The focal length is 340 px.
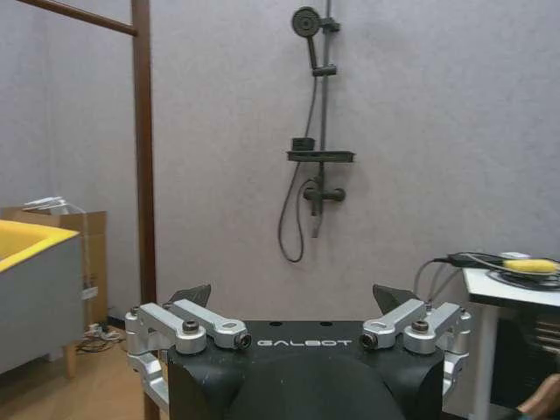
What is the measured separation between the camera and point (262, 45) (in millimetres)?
1611

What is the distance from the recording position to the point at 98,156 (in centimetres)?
221.0

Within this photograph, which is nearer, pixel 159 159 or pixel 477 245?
pixel 477 245

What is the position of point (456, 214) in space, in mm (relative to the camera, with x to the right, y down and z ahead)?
(712, 11, 1345)

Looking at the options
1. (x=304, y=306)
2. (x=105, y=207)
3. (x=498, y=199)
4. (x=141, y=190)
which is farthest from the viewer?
(x=105, y=207)

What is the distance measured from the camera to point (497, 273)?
1.029 m

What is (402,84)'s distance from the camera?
137.9 centimetres

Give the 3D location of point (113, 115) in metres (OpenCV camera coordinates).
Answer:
(-1.014, -0.607, 2.127)

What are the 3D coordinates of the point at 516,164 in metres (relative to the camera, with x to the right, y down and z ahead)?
(0.885, -0.173, 1.248)

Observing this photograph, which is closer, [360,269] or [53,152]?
[360,269]

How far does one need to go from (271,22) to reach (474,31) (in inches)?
33.40

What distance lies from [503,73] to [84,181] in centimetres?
238.4

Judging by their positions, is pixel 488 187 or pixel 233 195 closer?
pixel 488 187

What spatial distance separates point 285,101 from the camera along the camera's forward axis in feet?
5.216

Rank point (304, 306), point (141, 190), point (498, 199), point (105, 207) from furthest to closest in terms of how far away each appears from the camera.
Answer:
point (105, 207), point (304, 306), point (498, 199), point (141, 190)

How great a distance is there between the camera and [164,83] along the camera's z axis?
1.878 meters

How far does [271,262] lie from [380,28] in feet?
3.736

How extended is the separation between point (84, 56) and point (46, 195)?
922mm

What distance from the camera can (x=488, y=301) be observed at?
2.836 feet

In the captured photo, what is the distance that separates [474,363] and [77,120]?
100.44 inches

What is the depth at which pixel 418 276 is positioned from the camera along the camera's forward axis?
141.6cm

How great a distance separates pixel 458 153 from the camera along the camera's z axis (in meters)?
1.322

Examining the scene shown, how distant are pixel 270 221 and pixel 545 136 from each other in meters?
1.136
